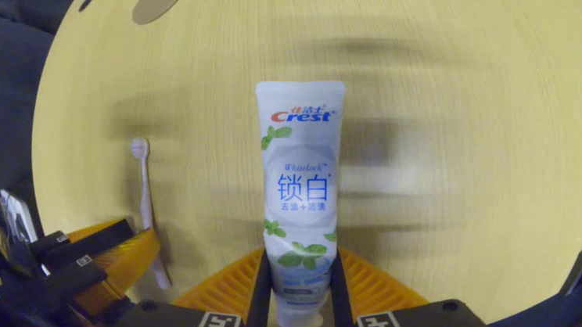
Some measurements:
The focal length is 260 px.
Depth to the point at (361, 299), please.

Roughly 3.5 inches from the viewpoint.

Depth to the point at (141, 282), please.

Roughly 10.2 inches from the viewpoint.

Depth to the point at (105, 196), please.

Roughly 10.5 inches from the viewpoint.

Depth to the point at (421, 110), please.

Roughly 7.0 inches from the viewpoint.

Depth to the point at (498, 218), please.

Roughly 6.3 inches from the viewpoint.

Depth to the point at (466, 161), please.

Roughly 6.6 inches from the viewpoint.

